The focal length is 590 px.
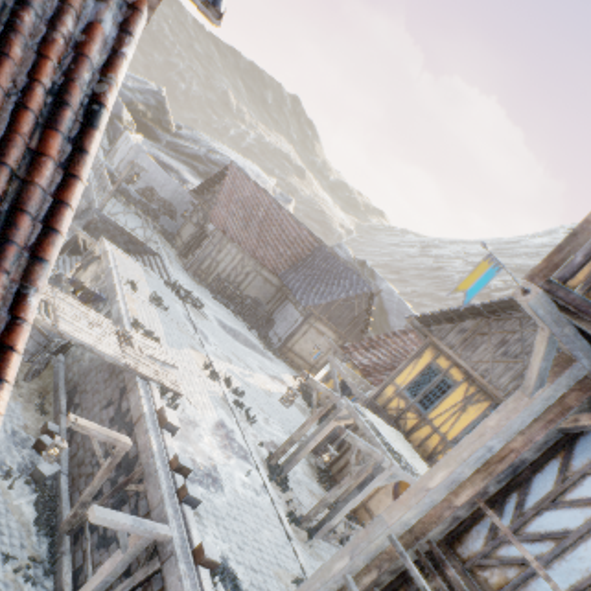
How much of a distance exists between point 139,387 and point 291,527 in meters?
5.50

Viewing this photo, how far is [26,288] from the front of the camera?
3425mm

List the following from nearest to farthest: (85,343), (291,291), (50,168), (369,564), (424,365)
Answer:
1. (50,168)
2. (369,564)
3. (85,343)
4. (424,365)
5. (291,291)

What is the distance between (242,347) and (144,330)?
9003 mm

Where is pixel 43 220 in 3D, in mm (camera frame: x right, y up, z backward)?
(-1582, 457, -3596)

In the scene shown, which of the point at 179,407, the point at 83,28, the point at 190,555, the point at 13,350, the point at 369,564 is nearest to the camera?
the point at 13,350

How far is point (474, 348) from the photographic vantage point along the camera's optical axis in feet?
64.1

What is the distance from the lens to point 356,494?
15341mm

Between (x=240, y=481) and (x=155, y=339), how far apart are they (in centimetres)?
633

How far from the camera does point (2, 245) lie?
11.0 ft

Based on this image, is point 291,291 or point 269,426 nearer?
point 269,426

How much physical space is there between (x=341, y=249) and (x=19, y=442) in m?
43.0

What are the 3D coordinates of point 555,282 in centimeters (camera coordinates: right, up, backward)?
(258, 5, -660)

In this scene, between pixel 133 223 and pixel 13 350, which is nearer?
pixel 13 350

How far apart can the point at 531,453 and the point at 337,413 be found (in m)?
10.4

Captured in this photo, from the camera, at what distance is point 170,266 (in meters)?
30.8

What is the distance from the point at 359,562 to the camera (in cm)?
734

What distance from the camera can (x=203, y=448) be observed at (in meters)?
15.0

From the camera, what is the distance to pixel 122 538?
387 inches

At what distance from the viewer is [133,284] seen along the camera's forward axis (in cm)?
2289

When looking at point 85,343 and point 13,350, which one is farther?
point 85,343

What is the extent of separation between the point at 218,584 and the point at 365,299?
23.7 meters

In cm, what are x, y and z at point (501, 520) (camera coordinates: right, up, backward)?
(252, -284, -744)
